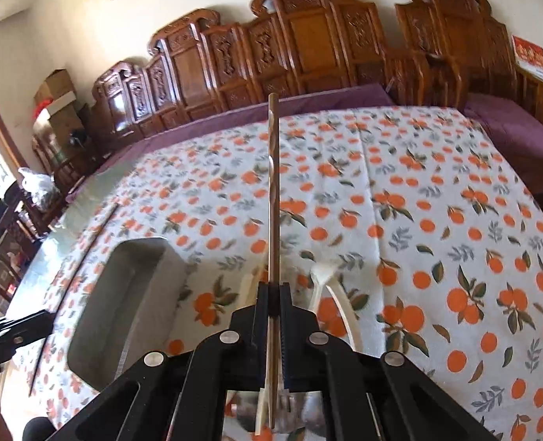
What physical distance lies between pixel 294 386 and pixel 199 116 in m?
1.491

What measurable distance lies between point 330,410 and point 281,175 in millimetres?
382

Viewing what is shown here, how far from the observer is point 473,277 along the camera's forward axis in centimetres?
18.7

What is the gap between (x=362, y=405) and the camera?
0.150 ft

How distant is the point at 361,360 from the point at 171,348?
0.240 m

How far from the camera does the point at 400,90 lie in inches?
29.69

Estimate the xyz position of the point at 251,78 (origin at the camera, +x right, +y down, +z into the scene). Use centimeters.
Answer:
(-10.6, -75.7, 112.7)

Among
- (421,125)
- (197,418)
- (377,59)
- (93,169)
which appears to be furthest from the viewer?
(93,169)

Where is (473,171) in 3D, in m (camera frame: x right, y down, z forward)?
(0.331, -0.085, 0.289)

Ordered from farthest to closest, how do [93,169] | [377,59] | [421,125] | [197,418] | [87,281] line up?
[93,169] → [377,59] → [421,125] → [87,281] → [197,418]

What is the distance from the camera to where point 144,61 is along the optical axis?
1.202m

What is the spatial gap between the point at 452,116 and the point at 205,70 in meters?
1.242

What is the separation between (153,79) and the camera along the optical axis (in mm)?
1242

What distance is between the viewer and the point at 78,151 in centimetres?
138.5

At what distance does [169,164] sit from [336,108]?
2.116ft

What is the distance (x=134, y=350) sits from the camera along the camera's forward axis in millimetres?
190

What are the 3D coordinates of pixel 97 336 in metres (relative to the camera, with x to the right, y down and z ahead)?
(-0.244, 0.158, 0.244)

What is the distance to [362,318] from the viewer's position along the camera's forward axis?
8.05 inches

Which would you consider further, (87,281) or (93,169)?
(93,169)

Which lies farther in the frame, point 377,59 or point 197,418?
point 377,59

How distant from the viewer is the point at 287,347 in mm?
76

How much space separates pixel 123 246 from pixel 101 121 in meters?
1.885
